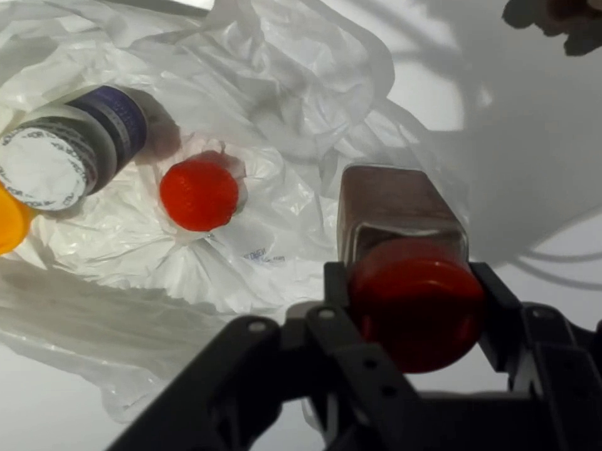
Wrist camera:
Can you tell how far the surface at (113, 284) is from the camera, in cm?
about 32.7 cm
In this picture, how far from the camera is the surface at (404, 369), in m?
about 0.143 m
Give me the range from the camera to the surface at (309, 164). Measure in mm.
about 291 mm
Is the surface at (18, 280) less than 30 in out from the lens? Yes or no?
yes
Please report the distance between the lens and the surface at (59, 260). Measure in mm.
about 323 mm
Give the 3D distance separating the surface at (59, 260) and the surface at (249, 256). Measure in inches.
about 5.1 in
